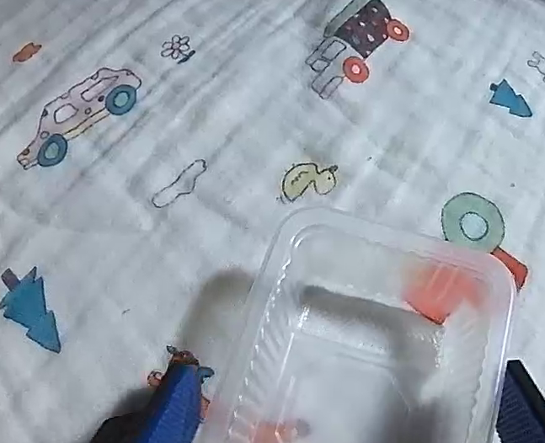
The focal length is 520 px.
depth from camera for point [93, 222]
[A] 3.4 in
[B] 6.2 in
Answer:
[B]
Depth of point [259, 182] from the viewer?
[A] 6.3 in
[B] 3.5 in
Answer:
[A]
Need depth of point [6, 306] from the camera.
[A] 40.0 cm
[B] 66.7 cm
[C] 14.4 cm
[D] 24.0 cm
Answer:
[C]
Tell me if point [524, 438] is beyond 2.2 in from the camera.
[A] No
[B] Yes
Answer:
[B]
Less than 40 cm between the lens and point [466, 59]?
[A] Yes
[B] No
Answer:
[A]
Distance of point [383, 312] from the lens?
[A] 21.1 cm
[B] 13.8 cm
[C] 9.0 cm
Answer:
[B]
